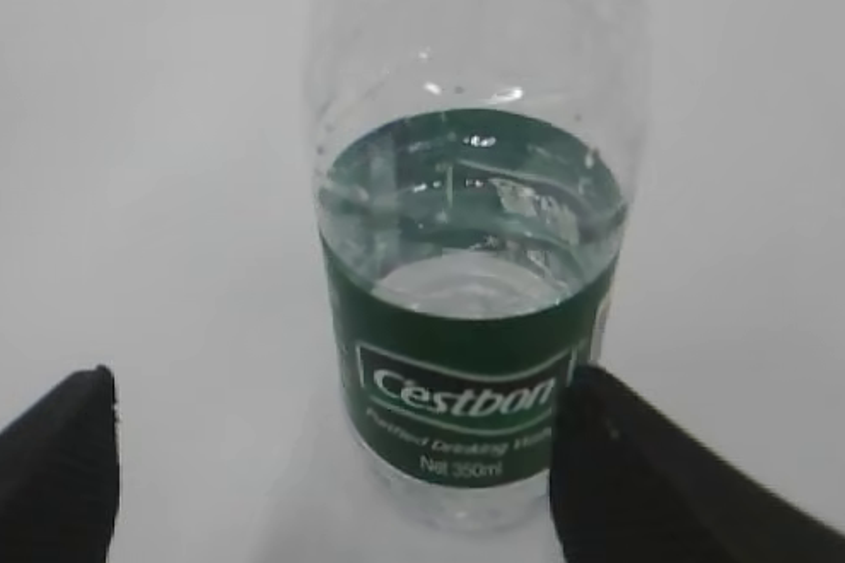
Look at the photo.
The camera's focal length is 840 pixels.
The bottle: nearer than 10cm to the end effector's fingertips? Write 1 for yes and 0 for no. 0
